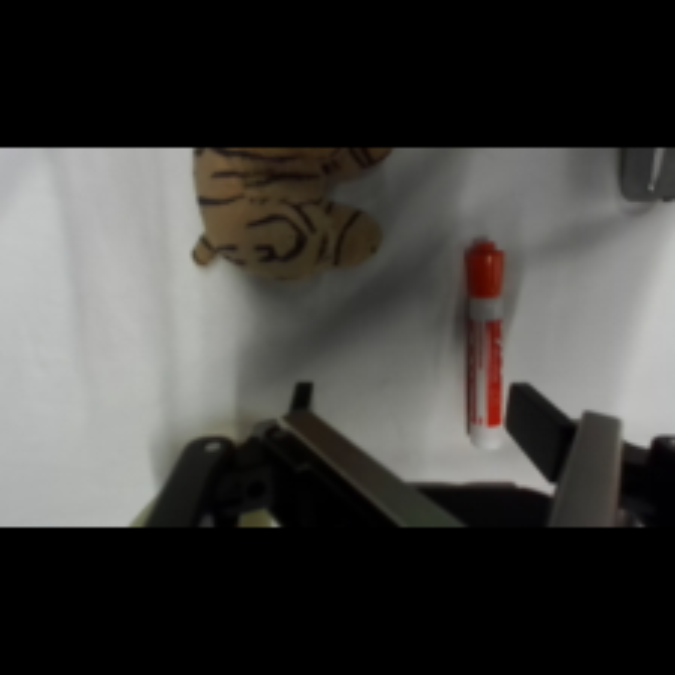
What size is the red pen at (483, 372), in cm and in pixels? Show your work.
Real size ≈ 12.7 cm
Edge pixels: (483, 239), (483, 447)
Size in pixels = 447 − 239 = 208 px
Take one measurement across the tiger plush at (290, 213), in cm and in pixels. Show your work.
Real size ≈ 8.0 cm
Edge pixels: (200, 213), (366, 213)
Size in pixels = 366 − 200 = 166 px
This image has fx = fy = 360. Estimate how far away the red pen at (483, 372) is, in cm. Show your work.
Distance = focal length × real size ÷ size in pixels = 360 × 12.7 ÷ 208 = 22.0 cm
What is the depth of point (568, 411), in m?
0.233
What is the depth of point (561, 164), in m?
0.194
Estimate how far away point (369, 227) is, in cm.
18.5
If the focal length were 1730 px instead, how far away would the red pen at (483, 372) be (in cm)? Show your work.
Distance = focal length × real size ÷ size in pixels = 1730 × 12.7 ÷ 208 = 105.6 cm
